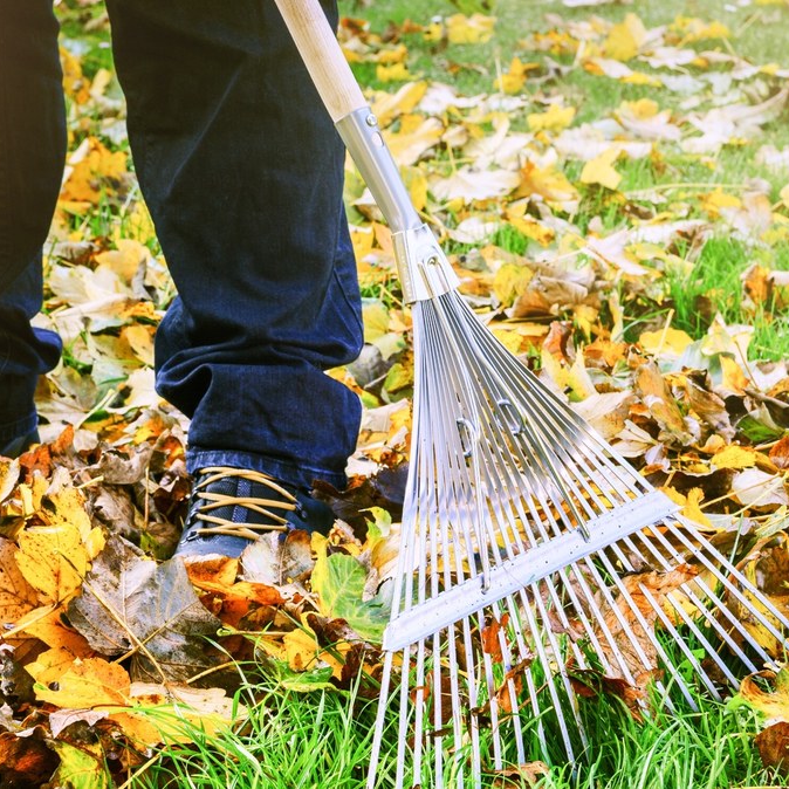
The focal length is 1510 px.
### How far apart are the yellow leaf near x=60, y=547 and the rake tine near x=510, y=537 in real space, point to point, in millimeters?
Roughly 417 millimeters.

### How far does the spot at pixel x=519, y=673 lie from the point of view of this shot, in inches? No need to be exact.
Roughly 48 inches.

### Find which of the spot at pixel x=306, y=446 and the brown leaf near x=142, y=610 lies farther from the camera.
The spot at pixel x=306, y=446.

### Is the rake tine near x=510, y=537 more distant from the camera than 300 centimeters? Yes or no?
No.

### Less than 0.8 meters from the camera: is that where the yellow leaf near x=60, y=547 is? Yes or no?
No.

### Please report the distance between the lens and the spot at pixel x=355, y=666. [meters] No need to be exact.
Roughly 1.25 meters.

